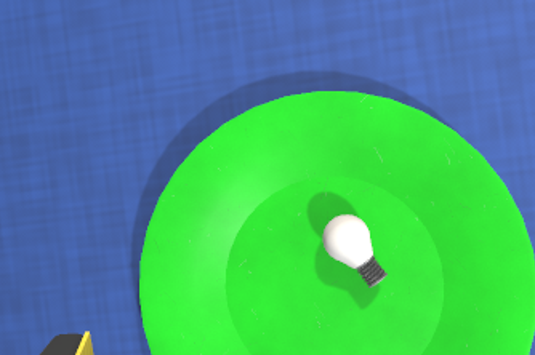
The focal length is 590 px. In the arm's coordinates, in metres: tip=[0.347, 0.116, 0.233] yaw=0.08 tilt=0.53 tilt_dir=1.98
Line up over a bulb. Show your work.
Bulb: pixel (353, 247)
Spot straight below the gripper: (363, 251)
Error right in the picture ≈ -0.006 m
Error up in the picture ≈ 0.002 m
Picture right, in the arm's axes = (cos(yaw), sin(yaw)) = (cos(0.08), sin(0.08)) = (0.997, 0.080)
Picture up, in the arm's axes = (-sin(yaw), cos(yaw)) = (-0.080, 0.997)
Move = error right × picture right + error up × picture up = -0.006 × (0.997, 0.080) + 0.002 × (-0.080, 0.997) = (-0.006, 0.002) m
Target = tip + move = (0.347, 0.116) + (-0.006, 0.002) = (0.341, 0.118) m
Length of the move = √((-0.006)² + 0.002²) = 0.006 m
Lined up to begin with (within 0.02 m)? 0.006 < 0.02, so yes
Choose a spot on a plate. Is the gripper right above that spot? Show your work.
Plate: pixel (308, 317)
Spot straight below the gripper: (363, 251)
Error right in the picture ≈ -0.034 m
Error up in the picture ≈ -0.044 m
Picture right, in the arm's axes = (cos(yaw), sin(yaw)) = (cos(0.08), sin(0.08)) = (0.997, 0.080)
Picture up, in the arm's axes = (-sin(yaw), cos(yaw)) = (-0.080, 0.997)
Move = error right × picture right + error up × picture up = -0.034 × (0.997, 0.080) + (-0.044) × (-0.080, 0.997) = (-0.030, -0.047) m
Target = tip + move = (0.347, 0.116) + (-0.030, -0.047) = (0.317, 0.069) m
Length of the move = √((-0.030)² + (-0.047)²) = 0.056 m
Lined up (within 0.02 m)? 0.056 ≥ 0.02, so no
